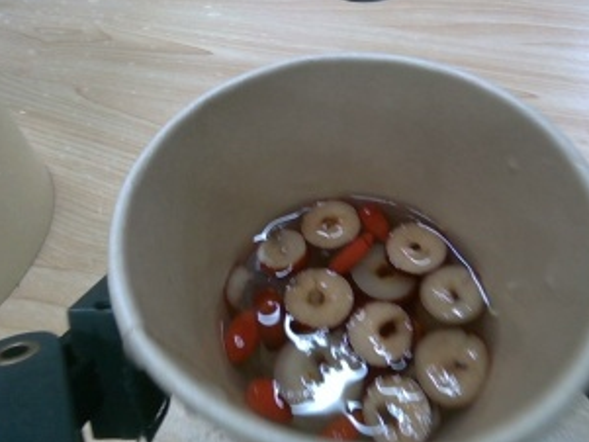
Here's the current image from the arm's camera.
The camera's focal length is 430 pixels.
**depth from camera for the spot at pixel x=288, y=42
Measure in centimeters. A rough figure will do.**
25 centimeters or so.

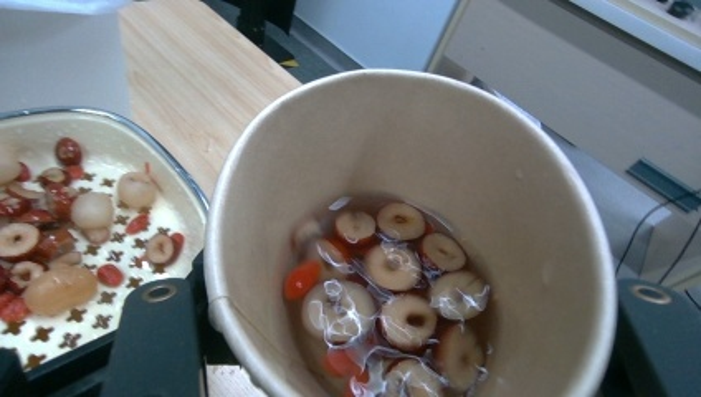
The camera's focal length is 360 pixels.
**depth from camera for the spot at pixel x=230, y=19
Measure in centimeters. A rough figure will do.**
166 centimeters or so.

